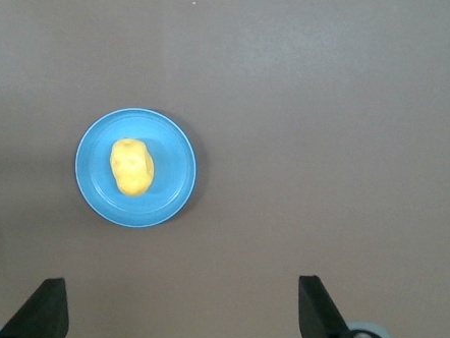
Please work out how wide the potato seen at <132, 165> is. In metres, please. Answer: approx. 0.066 m
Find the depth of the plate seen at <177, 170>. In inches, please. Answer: approx. 25.5 in
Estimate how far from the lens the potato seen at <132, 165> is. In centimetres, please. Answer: approx. 60.5 cm
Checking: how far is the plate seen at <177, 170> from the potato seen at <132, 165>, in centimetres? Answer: approx. 7.9 cm
